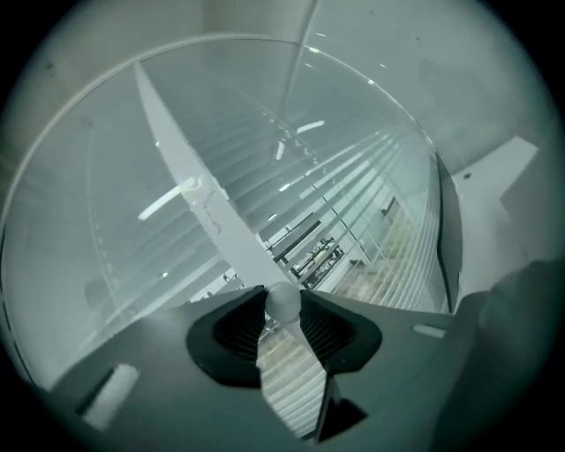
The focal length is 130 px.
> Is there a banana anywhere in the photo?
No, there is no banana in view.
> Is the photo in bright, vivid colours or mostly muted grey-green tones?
Mostly muted grey-green tones
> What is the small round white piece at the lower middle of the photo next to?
Black ribbed pieces on either side
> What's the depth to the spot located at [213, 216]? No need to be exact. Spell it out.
twelve centimetres
